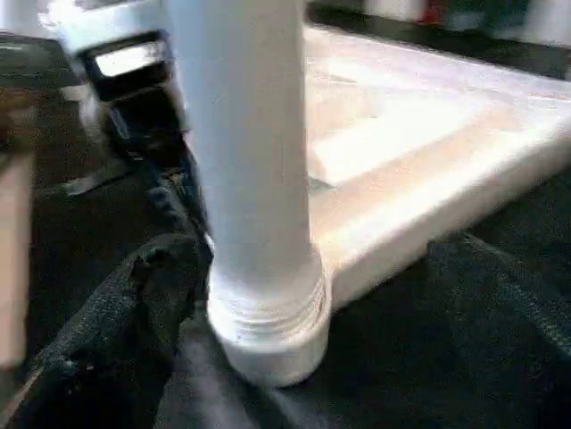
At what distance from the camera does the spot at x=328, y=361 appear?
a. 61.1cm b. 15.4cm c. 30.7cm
b
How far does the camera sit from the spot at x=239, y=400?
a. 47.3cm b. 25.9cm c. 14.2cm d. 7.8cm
c
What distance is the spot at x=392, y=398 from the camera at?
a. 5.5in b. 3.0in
a
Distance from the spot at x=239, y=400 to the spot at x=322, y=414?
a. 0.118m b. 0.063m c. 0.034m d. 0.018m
c
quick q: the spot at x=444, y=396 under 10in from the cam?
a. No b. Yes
b
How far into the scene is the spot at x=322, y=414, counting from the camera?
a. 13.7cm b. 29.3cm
a
